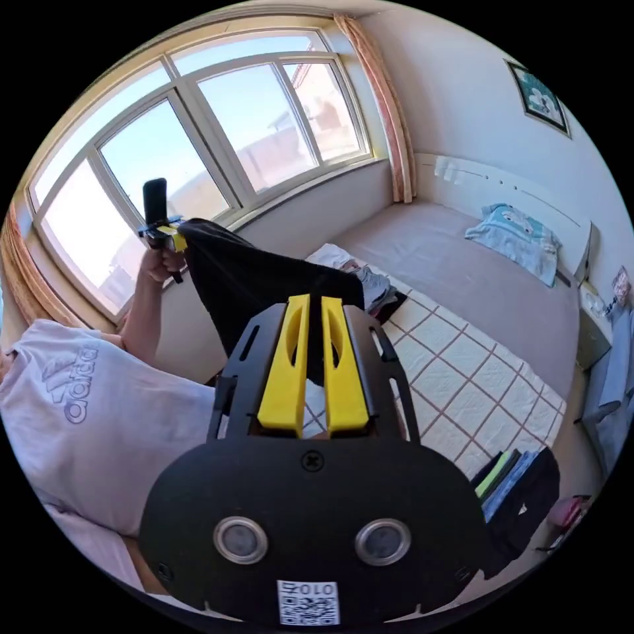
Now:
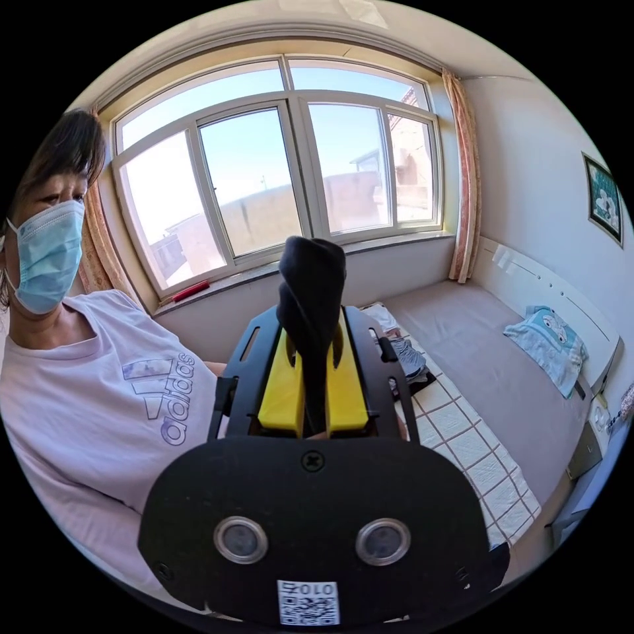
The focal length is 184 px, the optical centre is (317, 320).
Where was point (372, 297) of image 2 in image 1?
[319, 240]
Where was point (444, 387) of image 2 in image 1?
[418, 302]
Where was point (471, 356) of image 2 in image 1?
[438, 265]
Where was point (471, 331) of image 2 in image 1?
[430, 243]
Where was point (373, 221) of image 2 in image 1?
[298, 167]
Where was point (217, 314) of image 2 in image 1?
[172, 314]
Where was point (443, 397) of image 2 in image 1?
[421, 312]
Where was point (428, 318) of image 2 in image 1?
[383, 243]
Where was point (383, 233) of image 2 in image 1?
[311, 175]
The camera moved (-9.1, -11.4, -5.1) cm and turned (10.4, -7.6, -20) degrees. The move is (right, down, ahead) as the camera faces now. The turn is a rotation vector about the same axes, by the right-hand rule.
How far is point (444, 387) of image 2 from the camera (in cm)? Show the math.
Match in image 1: (418, 302)
Lens distortion: too large to triangulate
Depth by eye ≈ 91.0 cm
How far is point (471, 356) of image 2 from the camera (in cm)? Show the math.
Match in image 1: (438, 265)
Lens distortion: too large to triangulate
Depth by eye ≈ 102.6 cm
